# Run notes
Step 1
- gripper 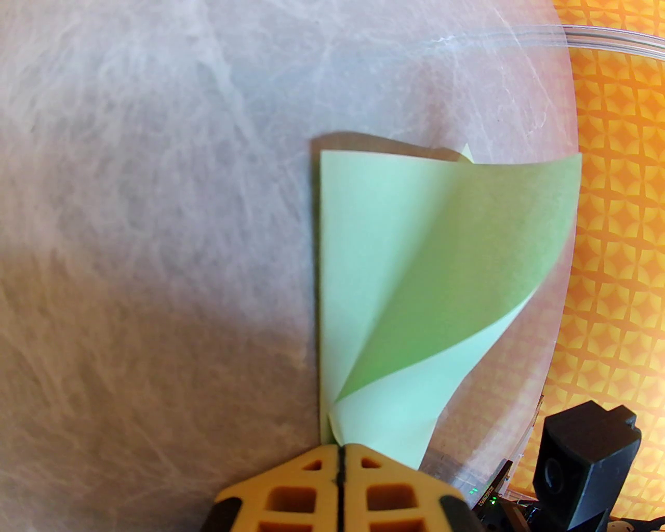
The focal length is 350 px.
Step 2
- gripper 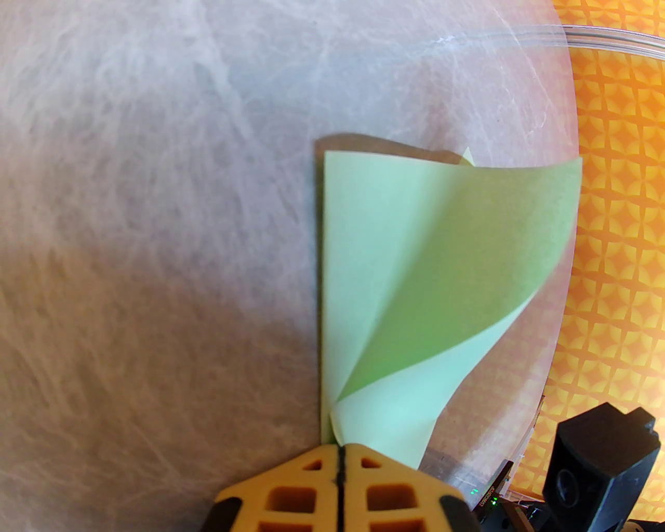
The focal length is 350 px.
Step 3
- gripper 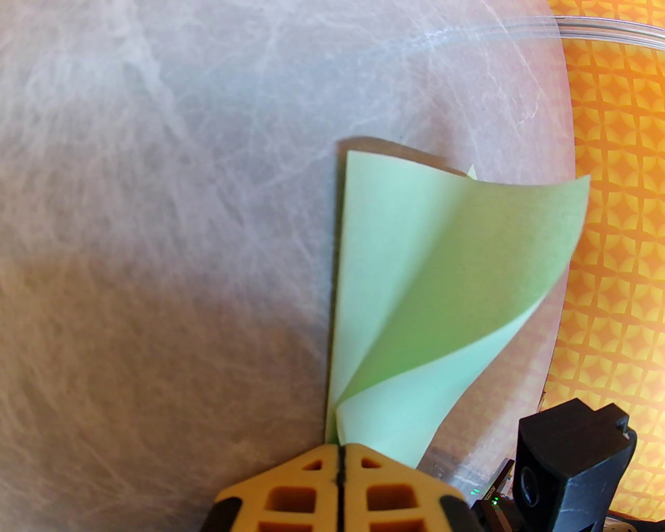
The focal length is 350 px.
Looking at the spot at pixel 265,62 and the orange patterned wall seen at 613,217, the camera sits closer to the spot at pixel 265,62.
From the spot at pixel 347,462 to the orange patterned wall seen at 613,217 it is 615 millimetres.
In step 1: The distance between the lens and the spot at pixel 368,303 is 85 millimetres.
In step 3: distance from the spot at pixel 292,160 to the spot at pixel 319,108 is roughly 14 millimetres
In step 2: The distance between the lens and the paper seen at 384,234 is 85 millimetres.
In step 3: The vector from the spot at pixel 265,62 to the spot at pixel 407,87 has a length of 49 millimetres.
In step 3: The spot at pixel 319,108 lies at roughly 68 millimetres from the camera.
